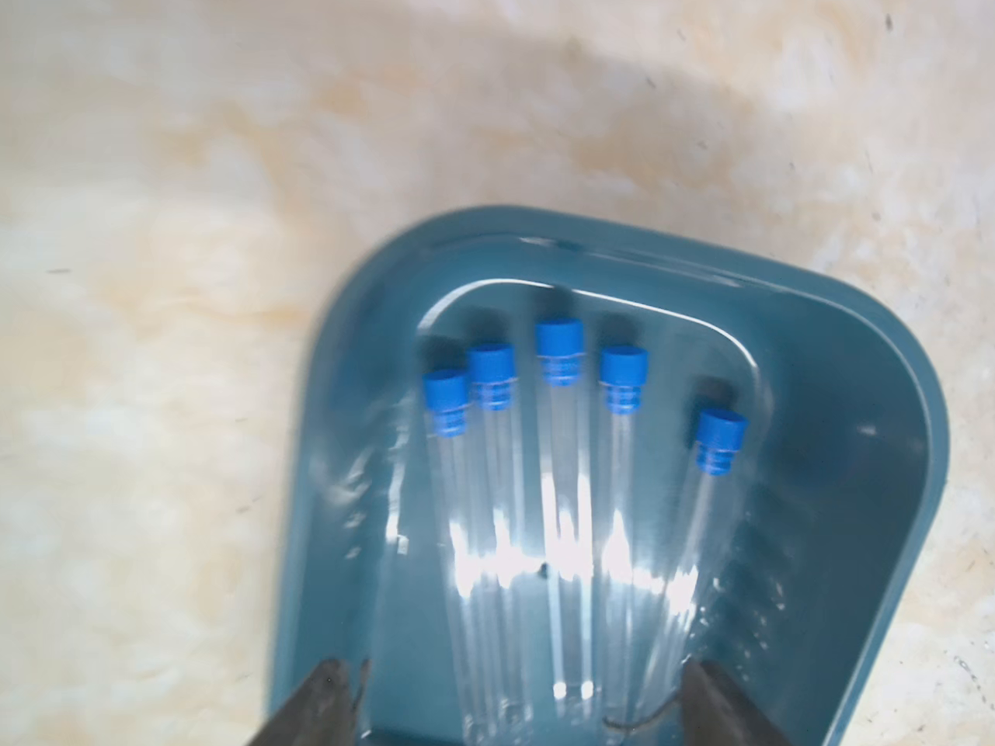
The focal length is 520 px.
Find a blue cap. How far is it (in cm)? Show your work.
Pixel: (719, 427)
Endpoints: (709, 474), (726, 410)
Apparent size = sqrt((726 - 709)**2 + (474 - 410)**2) = 66 px
True size ~ 2.3 cm
Distance = focal length * true size / apparent size = 520 * 2.3 / 66 = 18.1 cm
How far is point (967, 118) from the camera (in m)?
0.167
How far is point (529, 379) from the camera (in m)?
0.183
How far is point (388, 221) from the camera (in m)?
0.174
